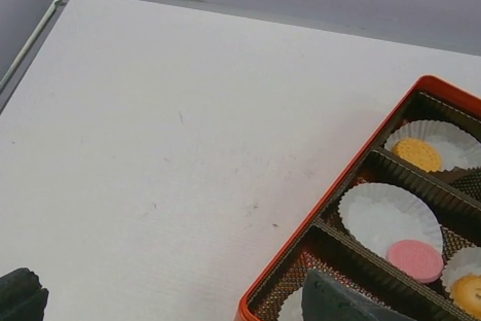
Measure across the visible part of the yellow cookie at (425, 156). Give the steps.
Actual span: about 4.8 cm
Edges: (398, 142), (441, 165)
Apparent span = sqrt((441 - 398)^2 + (165 - 142)^2) = 49 px
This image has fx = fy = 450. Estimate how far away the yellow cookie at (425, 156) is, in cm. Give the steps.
Distance = focal length * actual span / apparent span = 450 * 4.8 / 49 = 44.1 cm
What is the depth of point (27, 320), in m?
0.135
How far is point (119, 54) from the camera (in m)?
0.537
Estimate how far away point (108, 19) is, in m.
0.570
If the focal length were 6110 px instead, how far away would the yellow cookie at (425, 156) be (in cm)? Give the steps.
Distance = focal length * actual span / apparent span = 6110 * 4.8 / 49 = 598.5 cm
